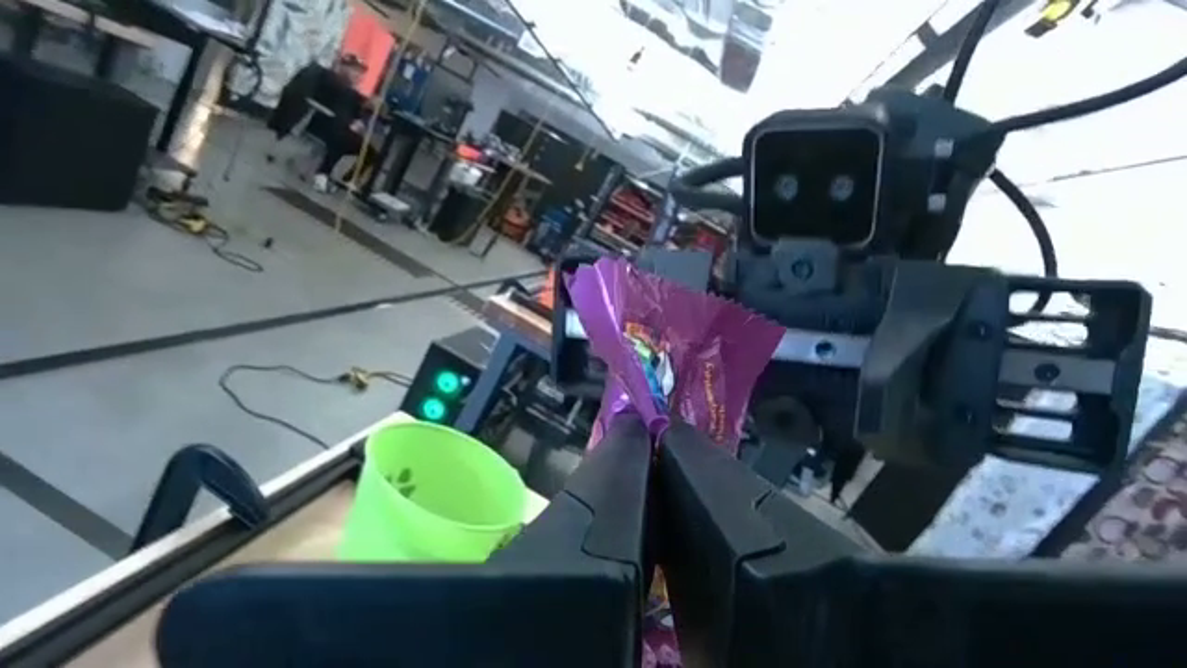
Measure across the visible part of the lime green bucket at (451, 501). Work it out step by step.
Physical size: about 14.5 cm
Edge pixels: (357, 491), (525, 491)
Size in the image = 525 - 357 = 168 px
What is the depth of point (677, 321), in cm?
11.8
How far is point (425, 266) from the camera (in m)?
5.109
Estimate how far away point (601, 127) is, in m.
5.268
